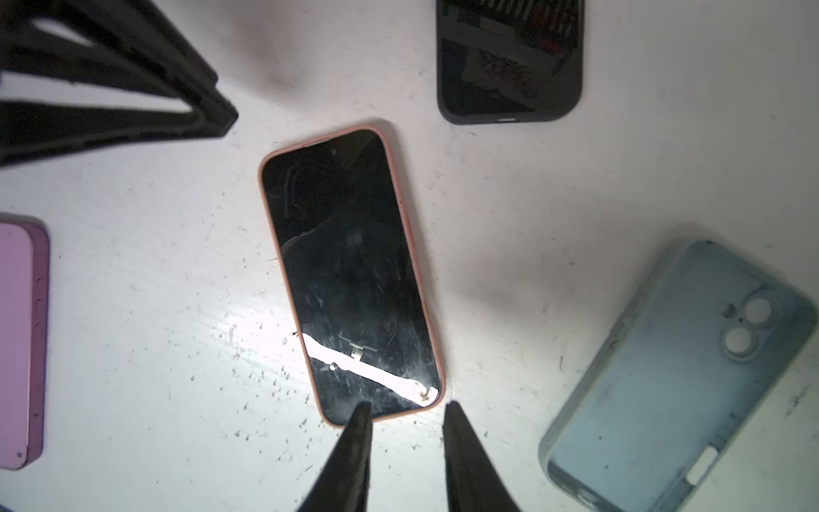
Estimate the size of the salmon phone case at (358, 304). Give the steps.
Real size ≈ 15.0 cm
Edges: (317, 137), (387, 417)
Apparent size = √((387 − 317)² + (417 − 137)²) = 289 px
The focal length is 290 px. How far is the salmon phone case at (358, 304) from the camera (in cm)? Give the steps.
Depth = focal length × real size ÷ apparent size = 290 × 15.0 ÷ 289 = 15.1 cm
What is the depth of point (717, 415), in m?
0.159
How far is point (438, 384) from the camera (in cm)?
16.0
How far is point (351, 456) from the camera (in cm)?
7.0
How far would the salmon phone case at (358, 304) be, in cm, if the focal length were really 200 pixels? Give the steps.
Depth = focal length × real size ÷ apparent size = 200 × 15.0 ÷ 289 = 10.4 cm
